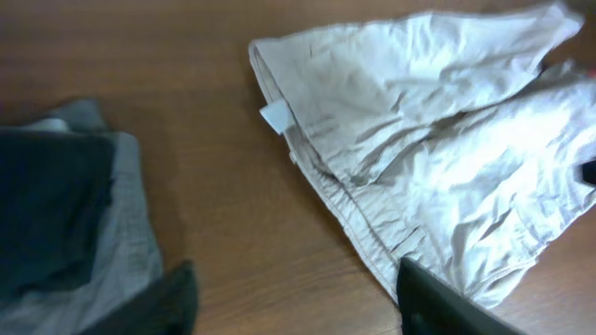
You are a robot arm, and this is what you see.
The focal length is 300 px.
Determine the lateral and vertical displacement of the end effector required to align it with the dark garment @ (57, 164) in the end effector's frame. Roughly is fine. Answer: Left: 20 cm; down: 3 cm
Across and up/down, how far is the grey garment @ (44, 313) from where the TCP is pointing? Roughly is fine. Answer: Left: 20 cm; down: 13 cm
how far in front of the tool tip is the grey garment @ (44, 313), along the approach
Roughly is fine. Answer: 9 cm
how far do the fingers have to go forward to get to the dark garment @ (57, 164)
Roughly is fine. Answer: 15 cm
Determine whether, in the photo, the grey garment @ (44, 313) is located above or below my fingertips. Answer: Below
